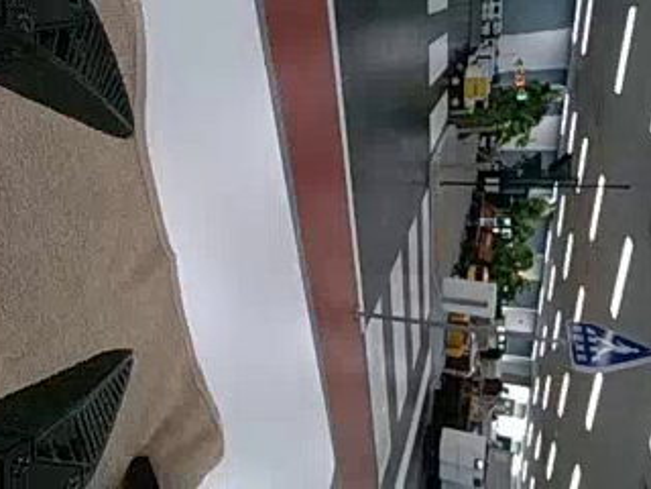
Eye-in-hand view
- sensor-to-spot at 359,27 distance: 3.31 metres
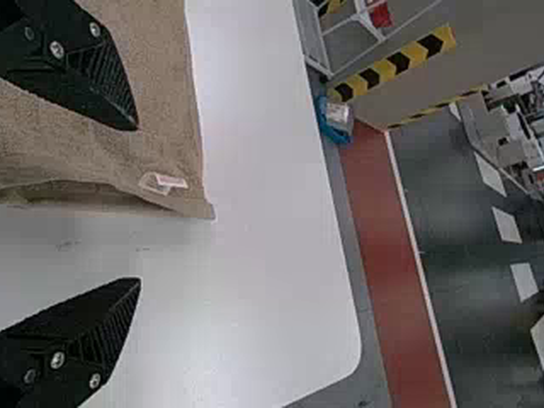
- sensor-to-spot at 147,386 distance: 0.24 metres
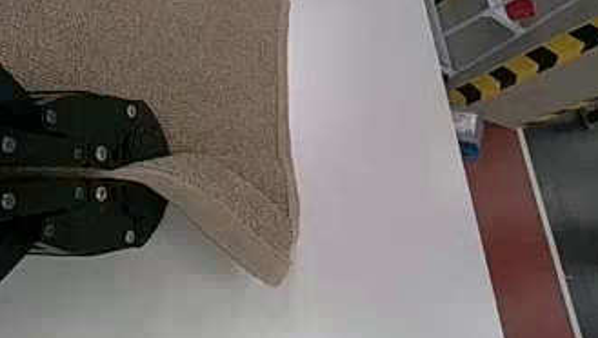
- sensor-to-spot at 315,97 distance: 0.32 metres
